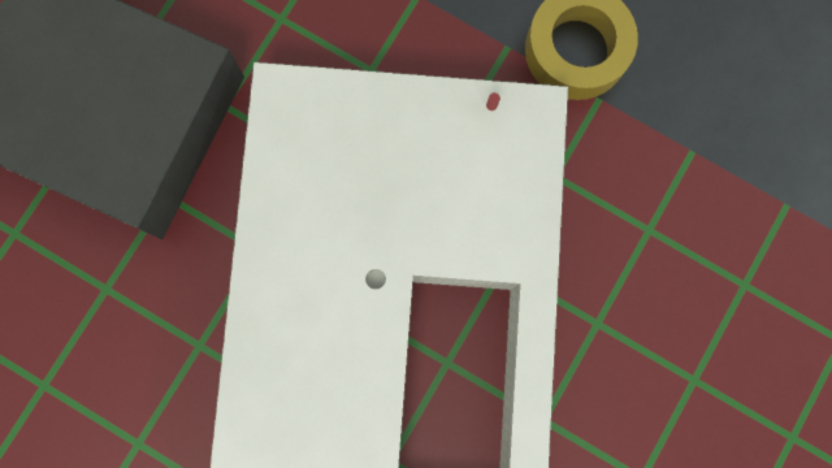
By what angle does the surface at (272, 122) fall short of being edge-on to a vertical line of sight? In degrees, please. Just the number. 90
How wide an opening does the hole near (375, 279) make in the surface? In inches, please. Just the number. 0.4
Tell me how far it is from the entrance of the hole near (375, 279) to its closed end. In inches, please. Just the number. 0.3
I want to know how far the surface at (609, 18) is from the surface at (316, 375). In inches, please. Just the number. 8.8
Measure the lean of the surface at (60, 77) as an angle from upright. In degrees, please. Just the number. 90
